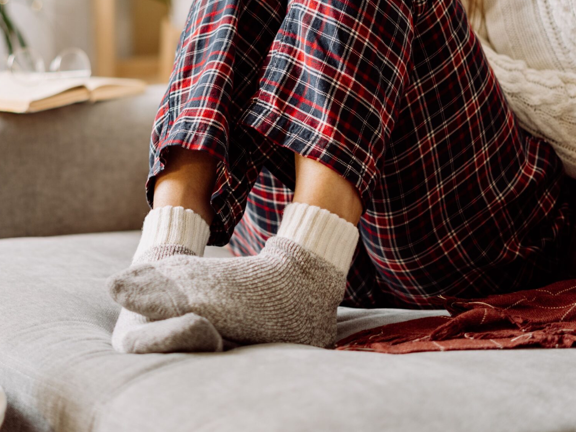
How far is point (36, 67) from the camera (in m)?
2.14
